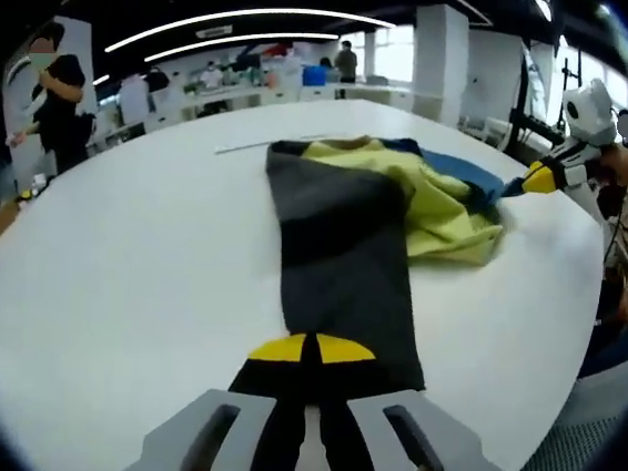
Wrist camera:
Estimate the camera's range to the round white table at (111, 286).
approx. 0.164 meters
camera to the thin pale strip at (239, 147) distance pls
approx. 0.440 meters
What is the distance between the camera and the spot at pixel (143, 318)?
approx. 0.141 meters
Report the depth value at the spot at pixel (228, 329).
approx. 0.141 meters
